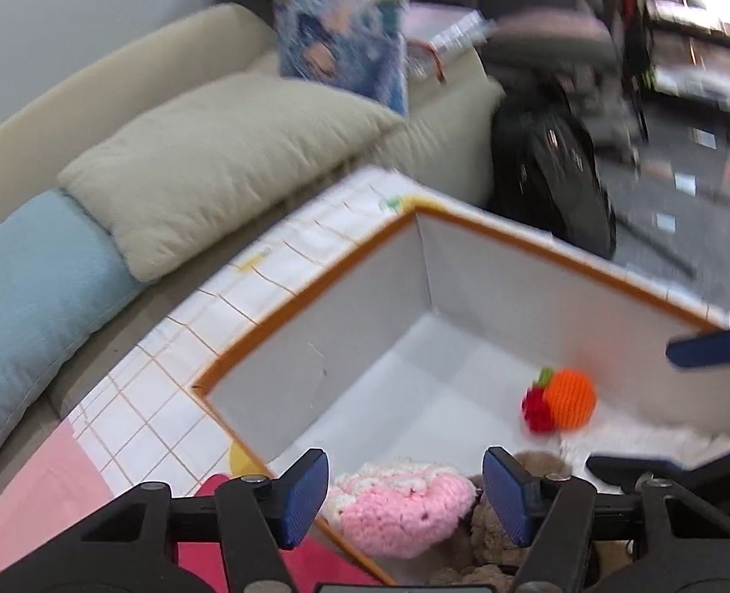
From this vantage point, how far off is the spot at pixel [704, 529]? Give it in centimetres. 6.2 cm
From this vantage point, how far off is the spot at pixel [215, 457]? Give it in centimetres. 34.8 cm
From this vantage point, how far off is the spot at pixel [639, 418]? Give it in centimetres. 28.3 cm
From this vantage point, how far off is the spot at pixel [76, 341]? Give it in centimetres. 46.1 cm
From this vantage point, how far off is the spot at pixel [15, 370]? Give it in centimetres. 40.2 cm
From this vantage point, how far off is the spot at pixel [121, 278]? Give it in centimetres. 49.0 cm
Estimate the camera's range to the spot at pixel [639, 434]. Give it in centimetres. 27.5 cm
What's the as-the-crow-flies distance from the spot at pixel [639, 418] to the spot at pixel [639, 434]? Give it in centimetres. 1.3 cm
